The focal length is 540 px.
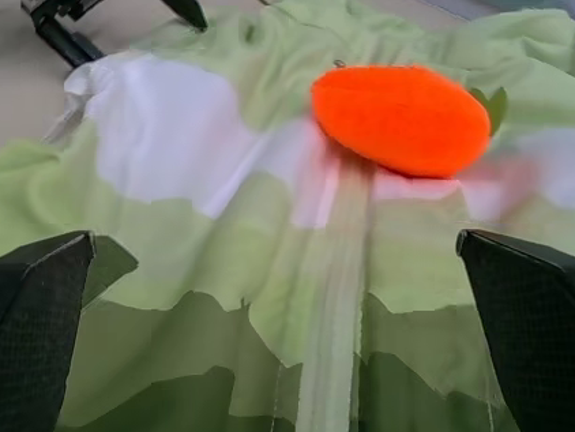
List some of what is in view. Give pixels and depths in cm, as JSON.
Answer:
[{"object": "orange toy", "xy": [402, 116], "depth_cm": 26.0}, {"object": "zipper strip", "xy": [327, 325], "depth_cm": 18.8}]

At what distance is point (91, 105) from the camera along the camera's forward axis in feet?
0.79

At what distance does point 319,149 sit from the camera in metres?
0.28

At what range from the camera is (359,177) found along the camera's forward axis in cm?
27.6

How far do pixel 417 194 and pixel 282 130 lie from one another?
80mm

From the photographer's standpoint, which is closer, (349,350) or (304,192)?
(349,350)

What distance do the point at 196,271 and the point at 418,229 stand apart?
9.9cm

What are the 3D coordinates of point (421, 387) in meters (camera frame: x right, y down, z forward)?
(0.040, 0.051, 0.167)

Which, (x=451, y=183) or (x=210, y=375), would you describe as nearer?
(x=210, y=375)

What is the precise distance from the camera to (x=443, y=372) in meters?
0.17

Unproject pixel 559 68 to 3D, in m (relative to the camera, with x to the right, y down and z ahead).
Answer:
(0.192, -0.105, 0.398)

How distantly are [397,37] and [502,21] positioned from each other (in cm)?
7.8

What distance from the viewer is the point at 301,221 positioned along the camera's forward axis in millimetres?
231

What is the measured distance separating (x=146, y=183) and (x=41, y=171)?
4.5cm

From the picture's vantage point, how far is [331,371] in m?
0.17

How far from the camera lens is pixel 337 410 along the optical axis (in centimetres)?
16.2

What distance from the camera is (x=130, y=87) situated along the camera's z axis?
0.847 ft
